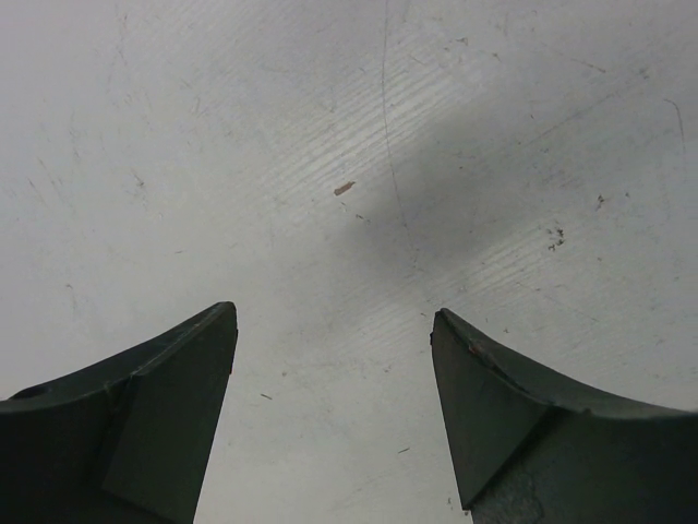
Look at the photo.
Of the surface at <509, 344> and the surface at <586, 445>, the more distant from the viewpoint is the surface at <509, 344>.
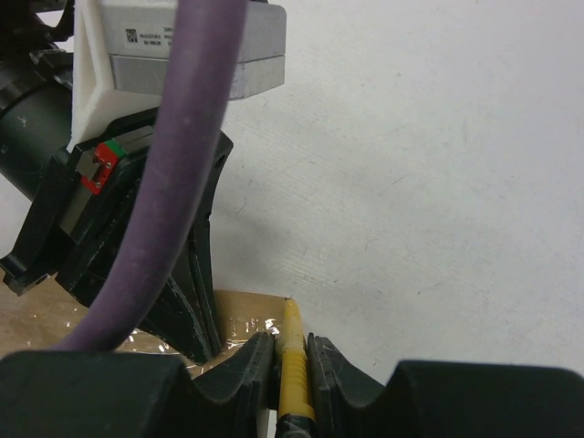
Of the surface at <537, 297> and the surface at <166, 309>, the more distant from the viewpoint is the surface at <537, 297>.
